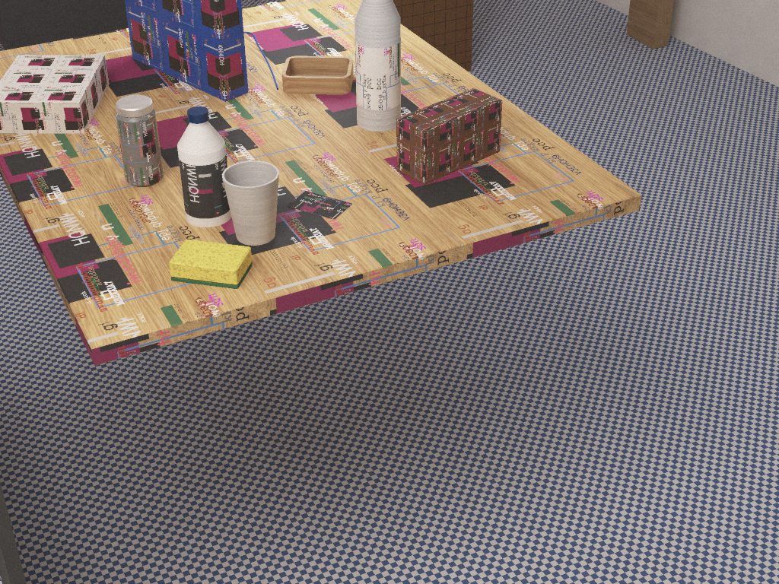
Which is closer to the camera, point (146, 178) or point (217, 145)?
point (217, 145)

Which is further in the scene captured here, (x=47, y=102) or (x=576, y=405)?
(x=576, y=405)

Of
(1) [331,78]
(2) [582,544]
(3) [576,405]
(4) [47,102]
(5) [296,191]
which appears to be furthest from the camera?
(3) [576,405]

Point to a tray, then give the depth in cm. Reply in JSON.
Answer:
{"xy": [318, 75], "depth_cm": 220.0}

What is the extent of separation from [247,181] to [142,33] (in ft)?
2.13

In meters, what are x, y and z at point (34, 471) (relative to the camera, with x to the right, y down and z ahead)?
(-0.753, 0.380, 2.509)

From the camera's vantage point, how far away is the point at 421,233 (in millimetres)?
1731

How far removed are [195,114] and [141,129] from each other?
0.16 meters

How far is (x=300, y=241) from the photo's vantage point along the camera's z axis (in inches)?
67.55

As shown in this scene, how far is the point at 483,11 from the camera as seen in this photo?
186.19 inches

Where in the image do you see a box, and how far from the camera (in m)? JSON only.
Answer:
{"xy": [448, 135], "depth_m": 1.841}

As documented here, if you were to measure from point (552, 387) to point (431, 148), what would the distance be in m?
1.05

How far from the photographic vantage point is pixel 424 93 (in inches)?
84.21

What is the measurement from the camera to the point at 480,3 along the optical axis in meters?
4.80

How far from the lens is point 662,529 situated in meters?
2.35

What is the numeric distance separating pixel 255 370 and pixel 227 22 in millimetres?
991

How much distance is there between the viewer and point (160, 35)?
7.141ft

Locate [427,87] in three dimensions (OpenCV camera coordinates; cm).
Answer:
(7.0, -37.5, 216.1)

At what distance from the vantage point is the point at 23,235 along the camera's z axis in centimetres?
331.4
